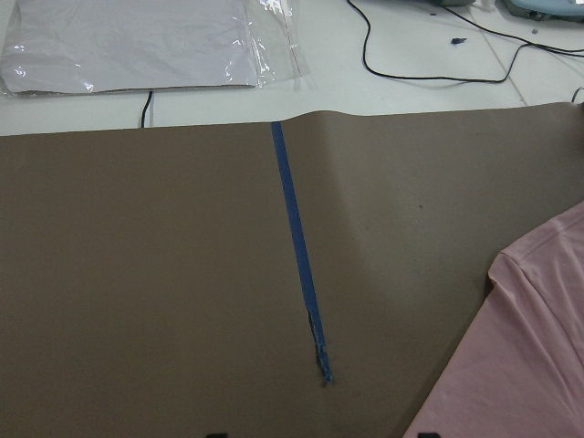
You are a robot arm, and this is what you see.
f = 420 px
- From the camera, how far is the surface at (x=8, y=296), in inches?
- 12.5 in
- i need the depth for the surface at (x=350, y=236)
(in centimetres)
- 37.2 cm
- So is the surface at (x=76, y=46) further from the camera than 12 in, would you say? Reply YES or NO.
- YES
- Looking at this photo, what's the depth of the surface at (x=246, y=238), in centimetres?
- 36.1 cm
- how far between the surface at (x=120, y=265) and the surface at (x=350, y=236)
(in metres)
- 0.192 m
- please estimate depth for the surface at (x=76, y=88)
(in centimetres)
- 56.0 cm
